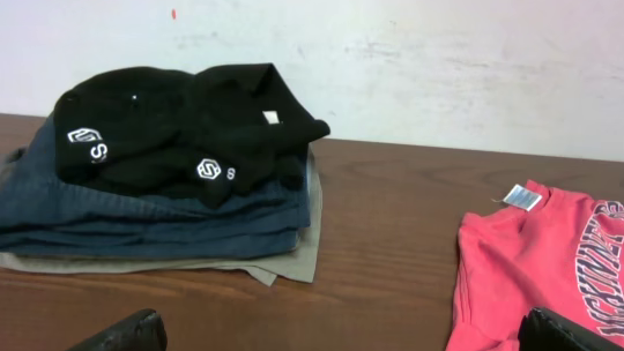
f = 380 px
What's the fingertip-to-target distance if the target is the red cloth at (604,260)?
Measured at the fingertips, my distance to the red cloth at (604,260) is 41.3cm.

How far do the arm's fingertips sit from the blue garment at (47,217)?
From the fingertips, the distance to the blue garment at (47,217) comes to 29.3cm.

